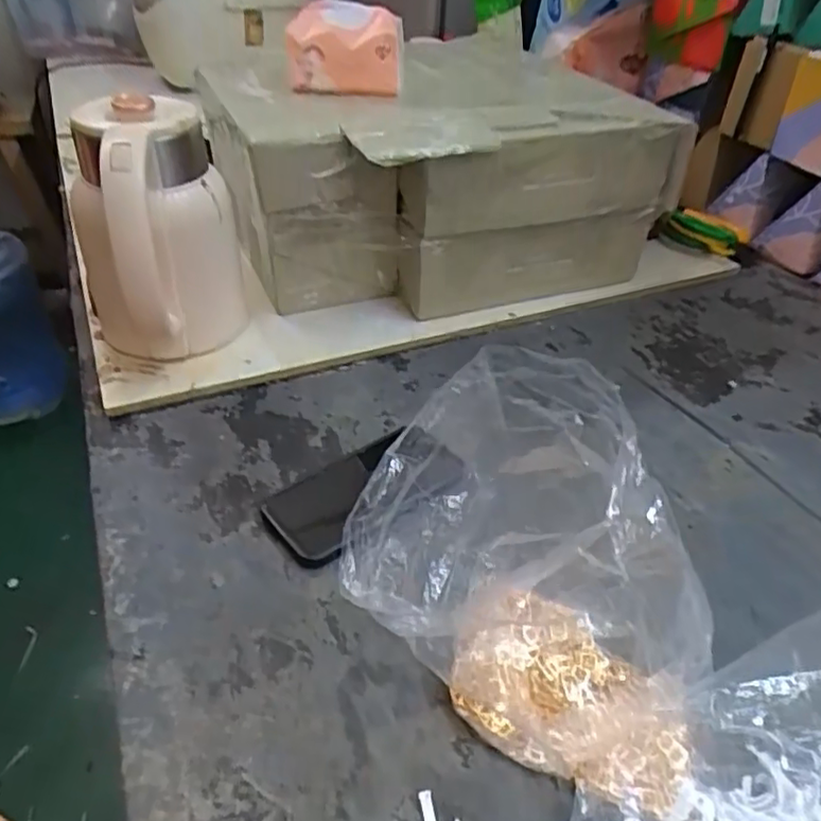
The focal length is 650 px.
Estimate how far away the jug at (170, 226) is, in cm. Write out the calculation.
Endpoints: (128, 94), (181, 359)
Actual size ≈ 26.5 cm
Size in the image = √((181 − 128)² + (359 − 94)²) = 270 px
Depth = focal length × actual size / size in the image = 650 × 26.5 / 270 = 63.8 cm
